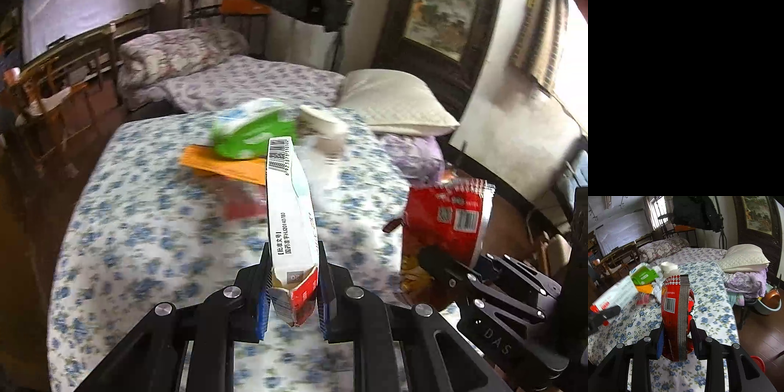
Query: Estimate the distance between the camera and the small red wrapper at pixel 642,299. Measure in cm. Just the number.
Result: 24.3
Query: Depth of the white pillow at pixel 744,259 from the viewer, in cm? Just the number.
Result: 42.5
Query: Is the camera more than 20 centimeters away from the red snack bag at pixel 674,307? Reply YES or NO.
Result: NO
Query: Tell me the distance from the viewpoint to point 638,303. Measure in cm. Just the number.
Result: 24.6
